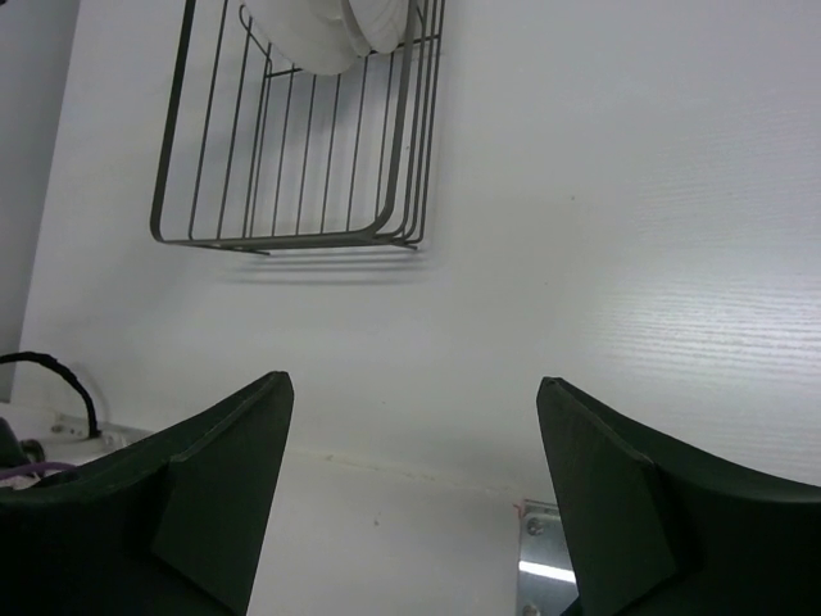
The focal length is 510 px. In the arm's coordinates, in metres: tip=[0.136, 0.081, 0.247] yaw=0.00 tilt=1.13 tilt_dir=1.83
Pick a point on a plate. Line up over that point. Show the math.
Plate: pixel (305, 28)
Spot straight below the gripper: (578, 405)
Gap right in the picture ≈ -0.161 m
Gap up in the picture ≈ 0.287 m
Picture right, in the arm's axes = (cos(yaw), sin(yaw)) = (cos(0.00), sin(0.00)) = (1.000, 0.000)
Picture up, in the arm's axes = (-sin(yaw), cos(yaw)) = (0.000, 1.000)
Move = gap right × picture right + gap up × picture up = -0.161 × (1.000, 0.000) + 0.287 × (0.000, 1.000) = (-0.161, 0.287) m
New position = tip + move = (0.136, 0.081) + (-0.161, 0.287) = (-0.025, 0.368) m
Length of the move = √((-0.161)² + 0.287²) = 0.329 m
Lined up already (within 0.02 m)? 0.329 ≥ 0.02, so no
